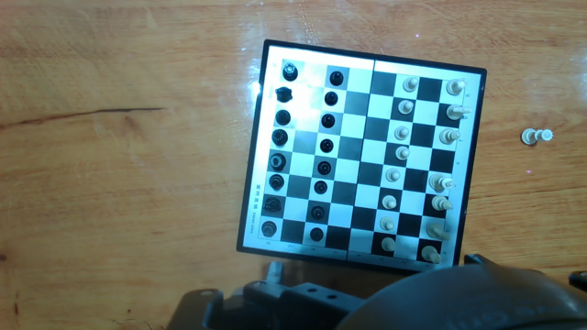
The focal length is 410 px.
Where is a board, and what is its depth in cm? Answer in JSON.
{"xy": [339, 234], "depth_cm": 41.1}
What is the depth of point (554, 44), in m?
0.421
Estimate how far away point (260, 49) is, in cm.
42.2
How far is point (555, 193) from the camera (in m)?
0.425
